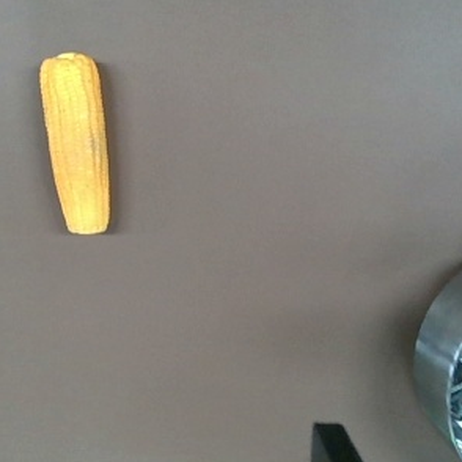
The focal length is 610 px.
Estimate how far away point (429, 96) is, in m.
0.547
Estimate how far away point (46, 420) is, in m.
0.602
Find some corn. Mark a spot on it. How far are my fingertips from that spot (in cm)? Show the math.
Where the fingertips would meet: at (138, 437), depth ≈ 16.4 cm
Corn: at (71, 84), depth ≈ 49.9 cm
Ahead = object depth − fingertip depth = 49.9 − 16.4 = 33.5 cm
Right of the fingertips ≈ -7.7 cm
Down from the fingertips ≈ -16.8 cm
Total distance = √(ahead² + right² + down²) = √(33.5² + (-7.7)² + (-16.8)²) = 38.3 cm
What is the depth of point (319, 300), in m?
0.581
